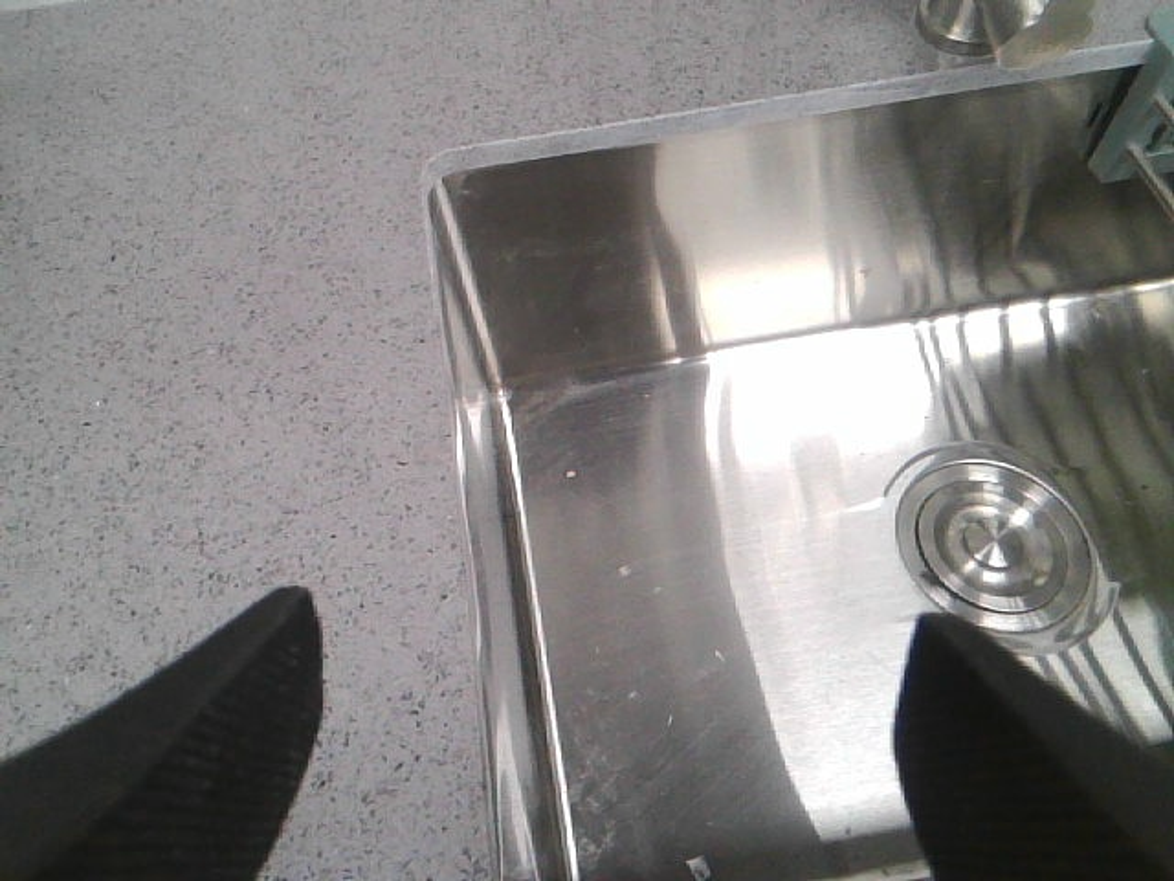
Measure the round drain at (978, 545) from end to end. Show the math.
Actual size ~ 10.7 cm
Opposite edges: (899, 545), (1090, 545)
Size in the image = 1090 - 899 = 191 px
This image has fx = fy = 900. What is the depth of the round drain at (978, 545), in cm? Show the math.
Distance from the camera = focal length * actual size / size in the image = 900 * 10.7 / 191 = 50.4 cm
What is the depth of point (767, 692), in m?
0.481
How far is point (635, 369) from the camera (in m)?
0.592
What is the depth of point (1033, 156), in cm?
50.0
